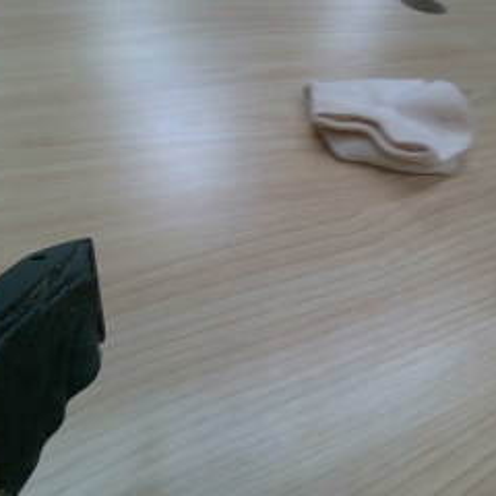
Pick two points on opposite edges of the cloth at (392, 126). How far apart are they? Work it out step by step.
True size ≈ 9.6 cm
Edges: (313, 126), (472, 126)
Size in pixels = 472 - 313 = 159 px
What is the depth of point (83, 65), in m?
0.288
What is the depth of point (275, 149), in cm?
25.5
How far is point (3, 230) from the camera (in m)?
0.189
